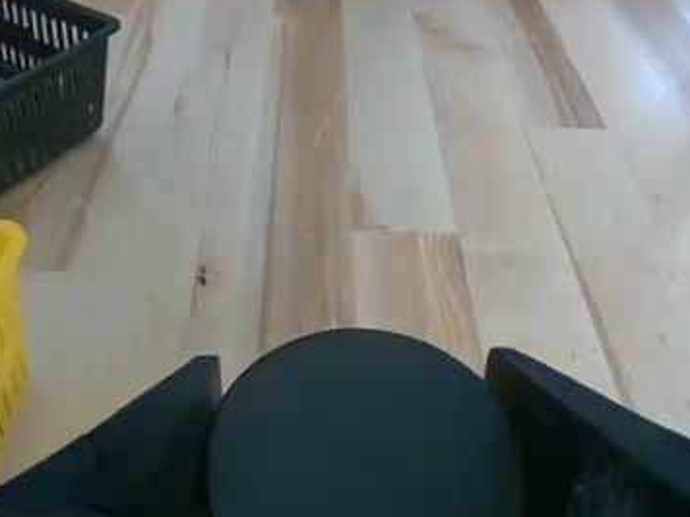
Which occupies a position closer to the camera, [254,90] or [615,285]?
[615,285]

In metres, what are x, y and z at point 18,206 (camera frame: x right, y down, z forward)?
(-0.139, -0.022, 0.258)

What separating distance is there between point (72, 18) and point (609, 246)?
0.817ft

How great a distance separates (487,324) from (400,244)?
4.9 centimetres

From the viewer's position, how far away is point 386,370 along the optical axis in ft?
0.307

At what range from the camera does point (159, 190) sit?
10.65 inches

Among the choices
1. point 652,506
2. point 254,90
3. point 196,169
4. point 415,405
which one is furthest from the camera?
point 254,90

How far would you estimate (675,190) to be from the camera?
29.4 centimetres

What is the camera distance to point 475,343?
0.743 feet

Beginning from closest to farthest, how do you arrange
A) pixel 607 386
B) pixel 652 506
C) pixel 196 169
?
1. pixel 652 506
2. pixel 607 386
3. pixel 196 169

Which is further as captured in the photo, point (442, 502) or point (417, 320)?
point (417, 320)

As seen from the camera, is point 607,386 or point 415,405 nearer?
point 415,405

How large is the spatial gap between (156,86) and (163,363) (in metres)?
0.176

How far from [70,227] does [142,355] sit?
75mm

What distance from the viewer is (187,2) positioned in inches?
15.48

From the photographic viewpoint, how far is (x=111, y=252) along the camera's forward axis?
244mm

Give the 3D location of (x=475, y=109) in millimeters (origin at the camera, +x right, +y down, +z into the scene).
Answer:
(67, -77, 330)

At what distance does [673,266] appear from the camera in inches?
10.27

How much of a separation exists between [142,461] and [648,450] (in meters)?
0.056

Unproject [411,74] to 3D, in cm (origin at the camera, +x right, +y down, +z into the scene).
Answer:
(3.6, -10.1, 34.9)

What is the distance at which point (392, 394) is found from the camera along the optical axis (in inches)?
3.58

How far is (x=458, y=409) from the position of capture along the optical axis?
3.50 inches

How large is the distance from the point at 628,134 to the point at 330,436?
0.289 metres
